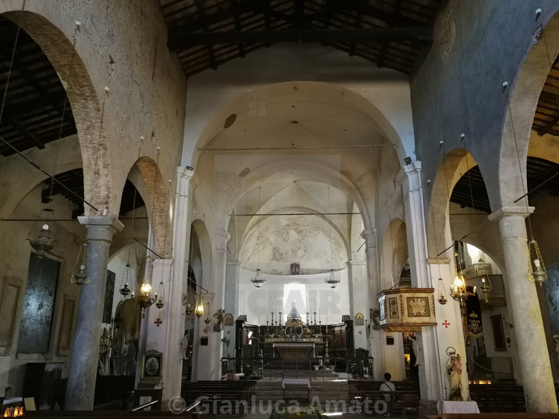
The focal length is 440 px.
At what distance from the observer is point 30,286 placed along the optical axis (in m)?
12.7

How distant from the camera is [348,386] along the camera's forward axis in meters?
15.4

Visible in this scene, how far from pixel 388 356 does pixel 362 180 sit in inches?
273

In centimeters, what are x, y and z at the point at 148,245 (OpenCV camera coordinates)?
(-331, 92, 1113)

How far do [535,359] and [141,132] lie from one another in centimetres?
813

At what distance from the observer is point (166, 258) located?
11.2 metres

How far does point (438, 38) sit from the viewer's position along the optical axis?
10.3m

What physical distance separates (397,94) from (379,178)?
4.98 metres

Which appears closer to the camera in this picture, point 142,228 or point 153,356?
point 153,356

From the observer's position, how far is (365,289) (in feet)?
77.1

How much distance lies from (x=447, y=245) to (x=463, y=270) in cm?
1136

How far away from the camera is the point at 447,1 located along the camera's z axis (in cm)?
976

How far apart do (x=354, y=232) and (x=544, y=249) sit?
10627 millimetres

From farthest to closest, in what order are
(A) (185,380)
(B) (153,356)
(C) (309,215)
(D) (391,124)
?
(C) (309,215) → (A) (185,380) → (D) (391,124) → (B) (153,356)

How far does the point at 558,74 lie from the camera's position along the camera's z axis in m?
8.37

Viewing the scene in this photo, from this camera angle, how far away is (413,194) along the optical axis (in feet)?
37.9

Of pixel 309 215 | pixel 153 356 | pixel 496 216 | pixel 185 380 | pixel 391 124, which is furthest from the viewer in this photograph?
pixel 309 215

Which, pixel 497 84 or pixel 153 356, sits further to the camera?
pixel 153 356

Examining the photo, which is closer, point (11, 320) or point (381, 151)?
point (11, 320)

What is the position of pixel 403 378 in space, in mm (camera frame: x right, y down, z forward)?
(4607, 6254, 16363)

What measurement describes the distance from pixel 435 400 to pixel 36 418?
8146 mm

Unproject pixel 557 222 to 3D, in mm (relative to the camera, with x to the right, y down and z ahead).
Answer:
(9167, 427, 14600)

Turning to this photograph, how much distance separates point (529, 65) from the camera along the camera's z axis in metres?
6.46
